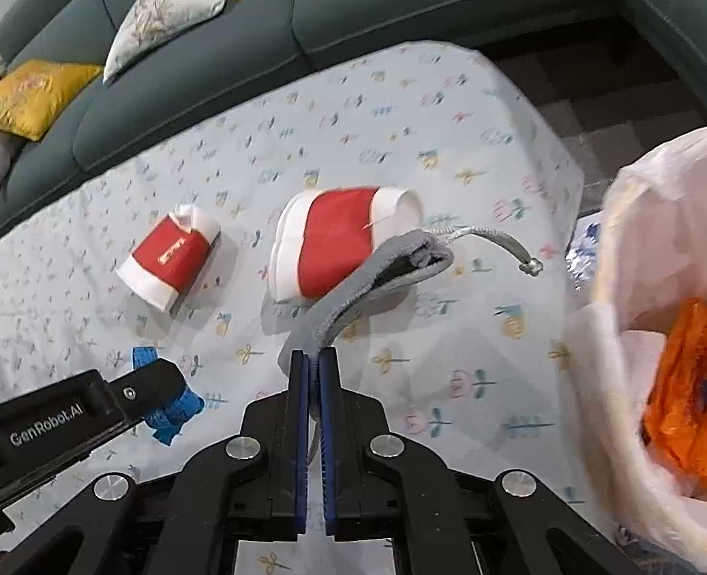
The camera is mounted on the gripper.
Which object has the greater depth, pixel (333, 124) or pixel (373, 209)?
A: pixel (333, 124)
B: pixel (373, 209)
A
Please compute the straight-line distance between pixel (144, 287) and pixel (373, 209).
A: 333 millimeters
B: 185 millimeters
B
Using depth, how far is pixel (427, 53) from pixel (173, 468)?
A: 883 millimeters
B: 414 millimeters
B
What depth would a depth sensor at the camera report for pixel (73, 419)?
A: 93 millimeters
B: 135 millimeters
A
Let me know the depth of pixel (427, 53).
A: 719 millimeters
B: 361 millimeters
B
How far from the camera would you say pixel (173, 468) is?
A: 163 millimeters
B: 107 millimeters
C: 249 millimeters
C
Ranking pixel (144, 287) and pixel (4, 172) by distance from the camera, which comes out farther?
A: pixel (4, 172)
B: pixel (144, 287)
A
